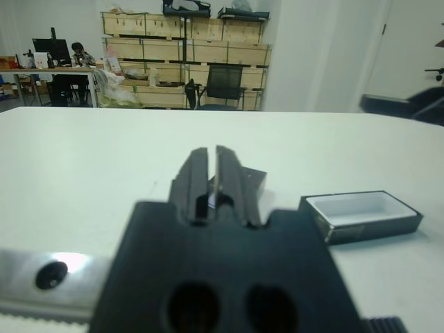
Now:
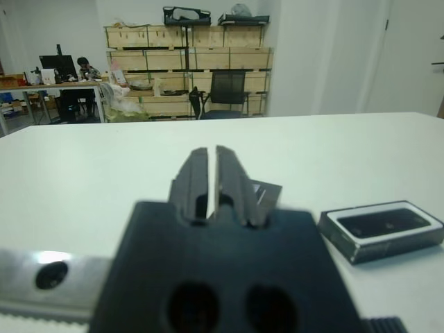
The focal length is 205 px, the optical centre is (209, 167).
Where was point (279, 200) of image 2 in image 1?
[263, 185]
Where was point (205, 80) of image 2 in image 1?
[201, 73]
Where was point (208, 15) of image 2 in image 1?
[208, 7]
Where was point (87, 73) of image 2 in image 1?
[81, 59]
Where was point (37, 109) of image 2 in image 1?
[28, 93]
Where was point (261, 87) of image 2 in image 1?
[257, 83]
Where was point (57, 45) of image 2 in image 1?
[52, 28]
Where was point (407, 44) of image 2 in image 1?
[402, 48]
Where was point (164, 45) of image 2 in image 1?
[161, 35]
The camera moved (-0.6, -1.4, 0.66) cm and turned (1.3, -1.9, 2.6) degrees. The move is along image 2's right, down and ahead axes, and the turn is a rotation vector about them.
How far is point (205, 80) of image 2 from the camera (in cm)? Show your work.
In image 1: (201, 73)
Lens distortion: small
Without the rotation = (201, 73) rotated by (-1.3, 1.9, -2.6) degrees = (204, 79)
Shift in x = 204 - 205 = -1 px, too small to triangulate
Depth by eye ≈ 257.5 cm
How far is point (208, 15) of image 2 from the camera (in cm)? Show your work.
In image 1: (208, 7)
Lens distortion: small
Without the rotation = (208, 7) rotated by (-1.3, 1.9, -2.6) degrees = (208, 14)
Shift in y = 14 - 15 = -1 px, too small to triangulate
Depth by eye ≈ 247.7 cm
